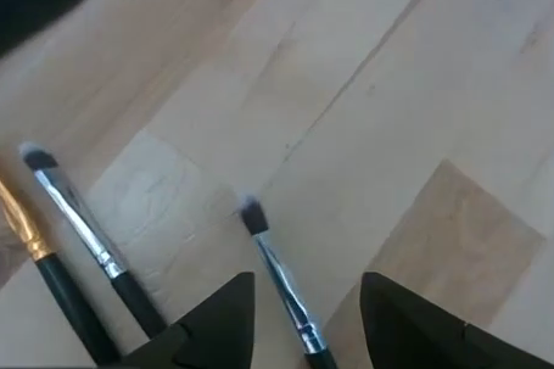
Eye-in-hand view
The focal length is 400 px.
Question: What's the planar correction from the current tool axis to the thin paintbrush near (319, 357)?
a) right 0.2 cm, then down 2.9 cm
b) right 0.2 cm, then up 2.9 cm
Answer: a

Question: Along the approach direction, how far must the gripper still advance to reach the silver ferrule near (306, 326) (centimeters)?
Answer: 1.0 cm

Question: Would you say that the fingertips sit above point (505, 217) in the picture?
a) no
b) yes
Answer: a

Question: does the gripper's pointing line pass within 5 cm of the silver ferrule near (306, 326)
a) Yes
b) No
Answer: a

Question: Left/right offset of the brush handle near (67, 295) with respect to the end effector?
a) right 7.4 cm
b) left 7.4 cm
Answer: b

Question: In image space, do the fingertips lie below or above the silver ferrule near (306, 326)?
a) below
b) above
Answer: b

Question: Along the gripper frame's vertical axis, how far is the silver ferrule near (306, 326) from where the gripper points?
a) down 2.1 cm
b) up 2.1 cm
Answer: a

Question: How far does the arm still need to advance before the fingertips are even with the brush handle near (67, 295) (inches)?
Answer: 0.2 in

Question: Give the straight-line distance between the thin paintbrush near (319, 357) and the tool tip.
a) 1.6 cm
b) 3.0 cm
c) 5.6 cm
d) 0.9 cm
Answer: b

